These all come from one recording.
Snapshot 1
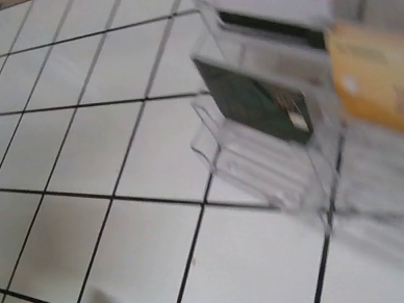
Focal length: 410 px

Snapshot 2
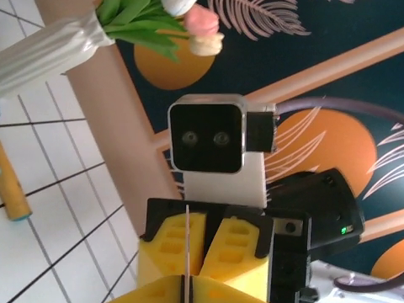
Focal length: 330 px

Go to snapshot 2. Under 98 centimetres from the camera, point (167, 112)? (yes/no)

Yes

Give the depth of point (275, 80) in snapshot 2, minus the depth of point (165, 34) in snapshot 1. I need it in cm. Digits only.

27.7

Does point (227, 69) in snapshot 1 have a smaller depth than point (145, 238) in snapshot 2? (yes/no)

No

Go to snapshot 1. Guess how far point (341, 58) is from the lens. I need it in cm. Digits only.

19.3

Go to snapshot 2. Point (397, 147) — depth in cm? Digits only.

70.4

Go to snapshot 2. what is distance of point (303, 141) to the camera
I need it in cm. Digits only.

71.9

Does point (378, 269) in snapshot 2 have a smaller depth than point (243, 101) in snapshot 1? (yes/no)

No

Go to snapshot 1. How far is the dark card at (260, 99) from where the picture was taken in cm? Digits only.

24.5

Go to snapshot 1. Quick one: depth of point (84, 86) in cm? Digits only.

47.5

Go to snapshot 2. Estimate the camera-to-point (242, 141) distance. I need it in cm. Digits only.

18.7

